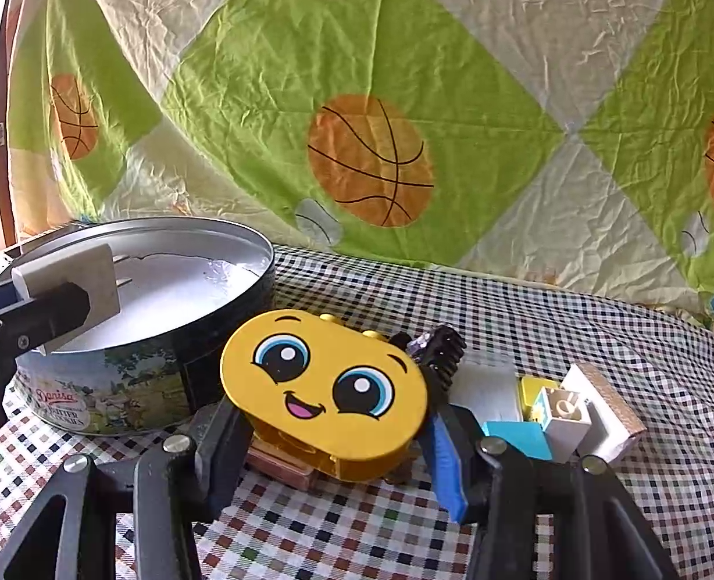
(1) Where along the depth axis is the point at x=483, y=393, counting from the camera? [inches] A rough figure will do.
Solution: 9
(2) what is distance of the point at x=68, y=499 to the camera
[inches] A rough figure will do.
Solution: 2
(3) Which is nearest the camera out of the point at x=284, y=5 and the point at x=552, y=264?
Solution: point at x=284, y=5
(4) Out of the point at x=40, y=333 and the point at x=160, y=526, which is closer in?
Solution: point at x=160, y=526
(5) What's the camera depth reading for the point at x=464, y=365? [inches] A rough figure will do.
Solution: 10
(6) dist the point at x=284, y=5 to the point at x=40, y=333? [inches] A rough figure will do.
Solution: 17
